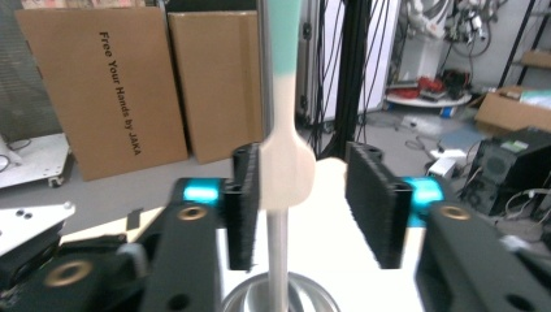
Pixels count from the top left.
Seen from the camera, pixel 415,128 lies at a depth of 234.3 centimeters.
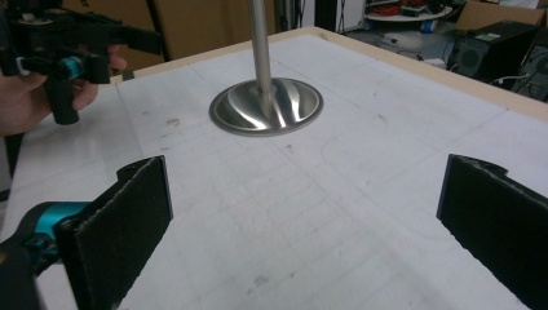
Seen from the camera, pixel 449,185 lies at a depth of 8.3 centimeters.
